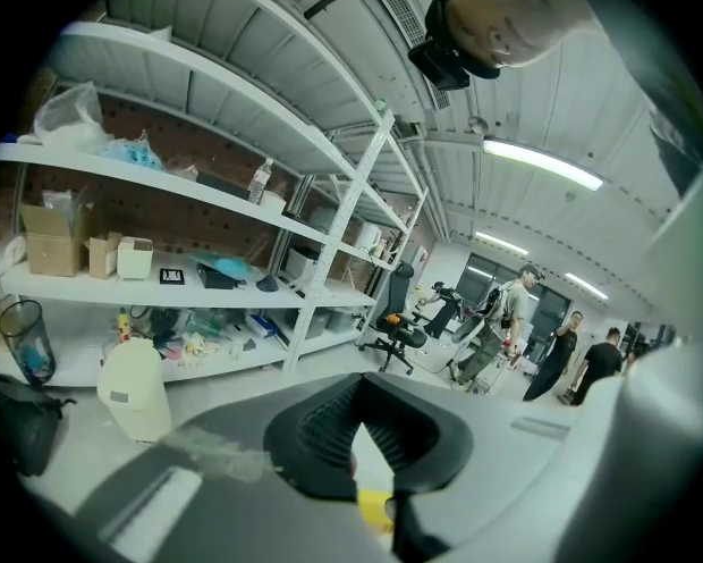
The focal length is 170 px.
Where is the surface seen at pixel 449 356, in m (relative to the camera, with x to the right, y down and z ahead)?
(1.619, 1.245, 2.453)

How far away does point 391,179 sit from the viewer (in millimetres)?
1526

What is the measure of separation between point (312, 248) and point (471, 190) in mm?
2693

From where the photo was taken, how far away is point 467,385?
175.9cm

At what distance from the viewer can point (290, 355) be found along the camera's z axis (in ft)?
3.58

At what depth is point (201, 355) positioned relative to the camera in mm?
685

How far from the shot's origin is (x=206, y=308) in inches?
36.60

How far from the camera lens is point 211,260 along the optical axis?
2.273 ft

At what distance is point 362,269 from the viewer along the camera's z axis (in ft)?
7.99

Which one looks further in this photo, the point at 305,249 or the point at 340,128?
the point at 305,249

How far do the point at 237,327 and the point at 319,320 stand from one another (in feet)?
1.99

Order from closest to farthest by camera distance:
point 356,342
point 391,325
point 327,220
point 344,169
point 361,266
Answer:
point 344,169
point 327,220
point 391,325
point 356,342
point 361,266

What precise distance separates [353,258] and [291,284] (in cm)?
116.5

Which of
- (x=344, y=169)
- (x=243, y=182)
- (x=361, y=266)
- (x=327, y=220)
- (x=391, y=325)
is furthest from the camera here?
(x=361, y=266)

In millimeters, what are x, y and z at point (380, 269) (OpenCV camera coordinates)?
(443, -183, 2594)

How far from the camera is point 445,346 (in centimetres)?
285.6

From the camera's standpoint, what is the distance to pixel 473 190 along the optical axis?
2.24 metres

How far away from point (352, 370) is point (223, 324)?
42.80 inches

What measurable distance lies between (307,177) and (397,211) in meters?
1.69

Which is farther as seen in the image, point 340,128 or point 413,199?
point 413,199

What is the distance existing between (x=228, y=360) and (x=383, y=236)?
2.21 meters

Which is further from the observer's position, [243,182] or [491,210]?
[491,210]

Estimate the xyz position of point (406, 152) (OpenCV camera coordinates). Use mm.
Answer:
(657, -1564, 1741)
